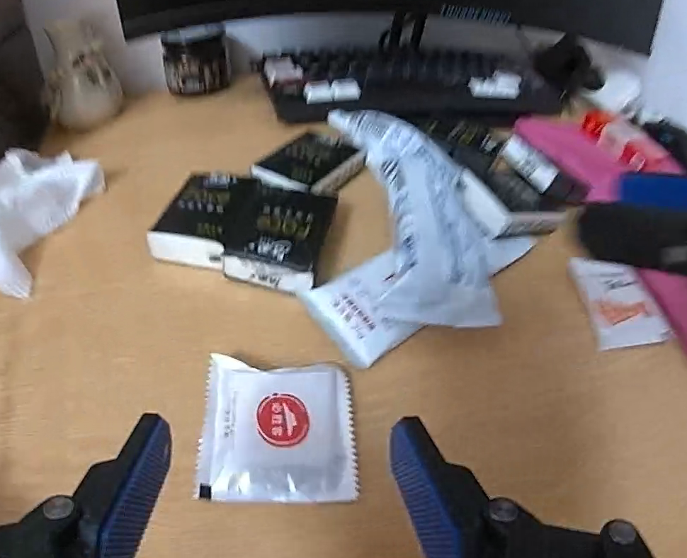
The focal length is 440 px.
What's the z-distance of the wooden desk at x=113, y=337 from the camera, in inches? Maybe 7.7 inches.
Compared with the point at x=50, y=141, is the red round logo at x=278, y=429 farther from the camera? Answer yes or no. No
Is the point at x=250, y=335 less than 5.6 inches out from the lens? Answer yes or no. No
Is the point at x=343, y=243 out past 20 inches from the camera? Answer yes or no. No
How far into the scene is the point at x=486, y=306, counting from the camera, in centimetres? It's 19.7 centimetres away.
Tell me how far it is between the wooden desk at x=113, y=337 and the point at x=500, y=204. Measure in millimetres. About 225 millimetres apart.
